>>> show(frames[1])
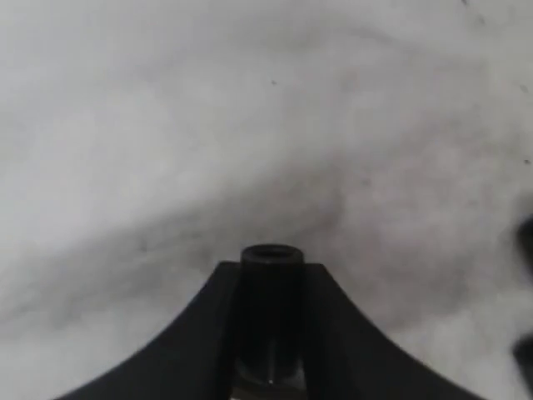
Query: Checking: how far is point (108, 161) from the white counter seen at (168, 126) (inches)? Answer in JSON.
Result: {"result_in": 0.8}
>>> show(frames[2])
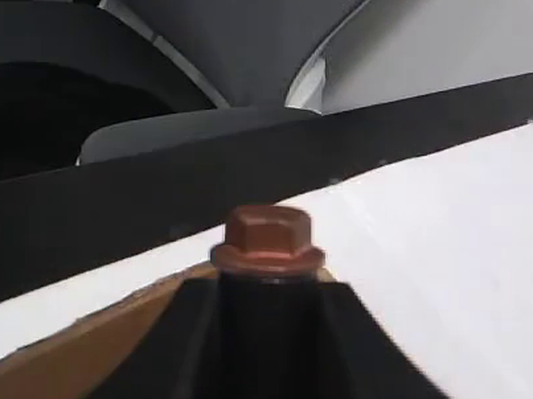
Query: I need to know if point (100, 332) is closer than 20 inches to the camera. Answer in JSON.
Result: {"result": true}
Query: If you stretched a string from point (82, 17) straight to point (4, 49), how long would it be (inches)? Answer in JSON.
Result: {"result_in": 5.6}
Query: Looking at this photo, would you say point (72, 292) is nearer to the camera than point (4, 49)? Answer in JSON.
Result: {"result": true}
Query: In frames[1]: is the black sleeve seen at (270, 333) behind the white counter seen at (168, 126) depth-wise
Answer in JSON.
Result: {"result": false}
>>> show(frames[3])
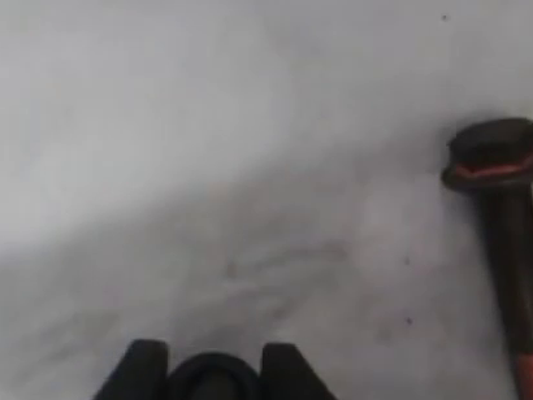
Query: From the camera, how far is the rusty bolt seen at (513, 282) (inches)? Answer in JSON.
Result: {"result_in": 5.2}
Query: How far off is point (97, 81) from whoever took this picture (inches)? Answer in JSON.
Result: {"result_in": 4.7}
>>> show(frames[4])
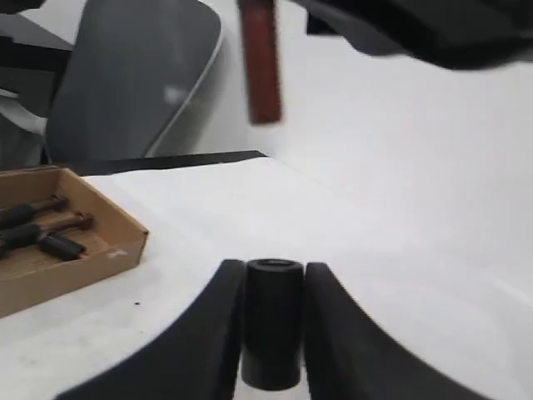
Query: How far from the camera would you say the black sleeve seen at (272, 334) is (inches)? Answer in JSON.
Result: {"result_in": 4.2}
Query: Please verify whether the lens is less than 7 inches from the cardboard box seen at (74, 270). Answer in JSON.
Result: {"result": false}
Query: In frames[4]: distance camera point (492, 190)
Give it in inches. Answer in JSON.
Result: {"result_in": 24.3}
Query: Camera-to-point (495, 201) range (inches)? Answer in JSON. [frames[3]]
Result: {"result_in": 5.0}
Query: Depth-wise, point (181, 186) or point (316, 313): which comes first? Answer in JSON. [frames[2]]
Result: {"result": "point (316, 313)"}
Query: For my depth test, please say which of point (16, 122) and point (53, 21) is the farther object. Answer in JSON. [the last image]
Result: {"result": "point (53, 21)"}
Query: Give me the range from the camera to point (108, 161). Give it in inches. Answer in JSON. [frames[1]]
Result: {"result_in": 4.9}
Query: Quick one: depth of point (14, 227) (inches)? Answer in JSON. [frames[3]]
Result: {"result_in": 4.8}
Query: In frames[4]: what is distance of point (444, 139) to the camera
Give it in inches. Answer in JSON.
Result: {"result_in": 25.6}
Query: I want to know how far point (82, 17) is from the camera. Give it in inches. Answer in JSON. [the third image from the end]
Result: {"result_in": 35.7}
